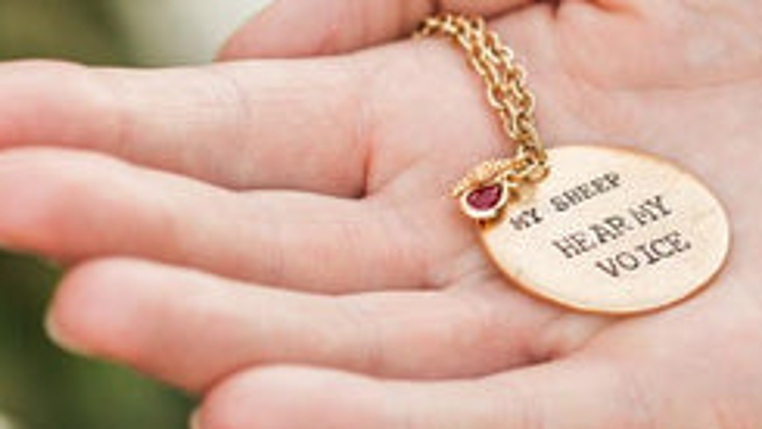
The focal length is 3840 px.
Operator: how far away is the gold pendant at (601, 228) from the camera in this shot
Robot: 489mm
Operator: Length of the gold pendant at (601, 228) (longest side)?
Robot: 34mm
